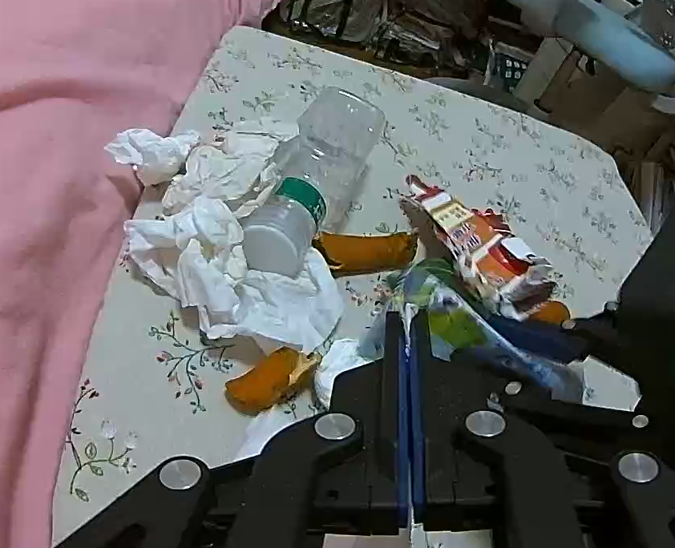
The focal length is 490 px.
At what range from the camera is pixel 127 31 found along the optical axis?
0.342 meters

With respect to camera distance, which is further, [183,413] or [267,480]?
[183,413]

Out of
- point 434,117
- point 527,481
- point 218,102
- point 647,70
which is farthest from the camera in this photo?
point 647,70

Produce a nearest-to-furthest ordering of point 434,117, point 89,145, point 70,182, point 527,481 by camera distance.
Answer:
point 527,481
point 70,182
point 89,145
point 434,117

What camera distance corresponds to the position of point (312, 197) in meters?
0.283

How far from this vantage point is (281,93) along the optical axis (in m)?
0.418

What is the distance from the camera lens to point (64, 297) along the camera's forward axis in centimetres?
22.9

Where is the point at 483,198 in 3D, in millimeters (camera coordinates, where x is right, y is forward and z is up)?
(129, 420, 66)

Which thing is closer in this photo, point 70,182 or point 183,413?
point 183,413

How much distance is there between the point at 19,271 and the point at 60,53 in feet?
0.546

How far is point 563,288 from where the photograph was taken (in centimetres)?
37.7

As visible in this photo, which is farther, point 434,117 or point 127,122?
point 434,117

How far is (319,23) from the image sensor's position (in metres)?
1.395

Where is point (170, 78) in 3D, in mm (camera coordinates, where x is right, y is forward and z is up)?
(-145, 376, 158)

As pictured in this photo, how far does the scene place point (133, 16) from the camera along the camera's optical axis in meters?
0.351

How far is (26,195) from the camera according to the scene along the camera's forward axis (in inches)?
8.39

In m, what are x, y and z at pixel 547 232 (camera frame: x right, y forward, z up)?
(0.188, 0.417, 0.034)

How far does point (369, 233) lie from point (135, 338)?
179 mm

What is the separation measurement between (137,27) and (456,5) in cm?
146.8

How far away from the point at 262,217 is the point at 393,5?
1415 millimetres

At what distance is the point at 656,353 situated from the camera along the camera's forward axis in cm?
11.2

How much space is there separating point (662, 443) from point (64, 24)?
413 millimetres

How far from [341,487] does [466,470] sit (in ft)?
0.068
